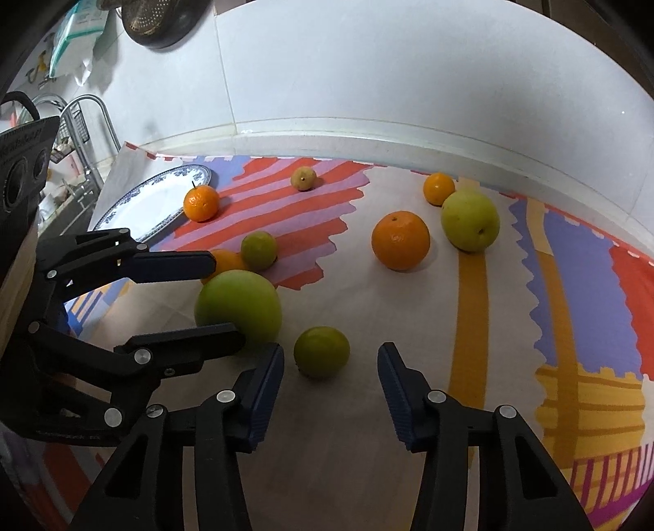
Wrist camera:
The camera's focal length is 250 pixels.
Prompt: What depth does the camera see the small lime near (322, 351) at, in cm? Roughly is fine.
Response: 12 cm.

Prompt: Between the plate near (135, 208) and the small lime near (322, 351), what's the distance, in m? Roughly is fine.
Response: 0.37 m.

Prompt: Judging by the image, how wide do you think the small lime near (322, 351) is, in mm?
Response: 29 mm.

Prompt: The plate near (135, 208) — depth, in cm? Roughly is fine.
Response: 29 cm.

